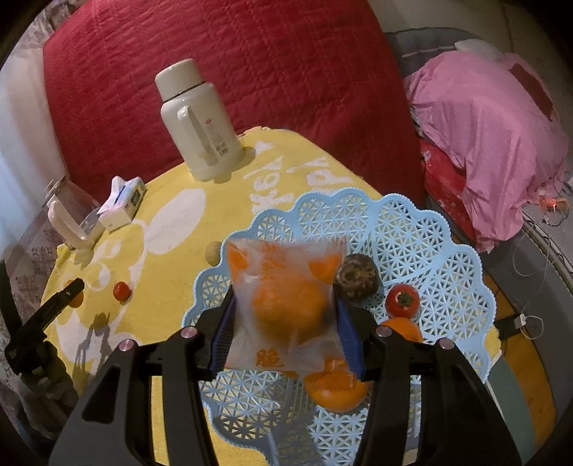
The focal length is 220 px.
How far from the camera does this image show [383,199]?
0.576ft

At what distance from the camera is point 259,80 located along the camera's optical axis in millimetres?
737

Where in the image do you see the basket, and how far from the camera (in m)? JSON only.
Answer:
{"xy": [429, 251], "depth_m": 0.151}

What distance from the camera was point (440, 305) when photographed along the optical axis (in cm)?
13.1

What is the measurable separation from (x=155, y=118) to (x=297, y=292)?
0.983 meters

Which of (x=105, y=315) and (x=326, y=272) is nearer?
(x=326, y=272)

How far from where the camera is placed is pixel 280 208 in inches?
11.17

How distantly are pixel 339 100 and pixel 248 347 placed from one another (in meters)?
0.986

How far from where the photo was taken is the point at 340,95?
2.609ft

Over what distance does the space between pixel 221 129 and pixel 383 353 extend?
419 mm

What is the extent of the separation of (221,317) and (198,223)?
0.258 meters

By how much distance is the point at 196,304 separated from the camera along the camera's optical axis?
15.3cm

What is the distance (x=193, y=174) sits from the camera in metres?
0.425

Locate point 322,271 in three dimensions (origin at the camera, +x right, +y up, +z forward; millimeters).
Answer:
(18, -18, 104)

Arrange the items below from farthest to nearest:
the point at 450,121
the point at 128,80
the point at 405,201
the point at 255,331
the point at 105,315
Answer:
1. the point at 450,121
2. the point at 128,80
3. the point at 105,315
4. the point at 405,201
5. the point at 255,331

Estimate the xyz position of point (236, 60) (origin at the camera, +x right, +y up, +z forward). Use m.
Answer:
(-0.198, 0.717, 0.680)

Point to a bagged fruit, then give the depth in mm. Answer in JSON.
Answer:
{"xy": [286, 297], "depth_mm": 99}

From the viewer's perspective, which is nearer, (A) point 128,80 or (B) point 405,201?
(B) point 405,201

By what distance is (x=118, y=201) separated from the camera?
38.9 cm
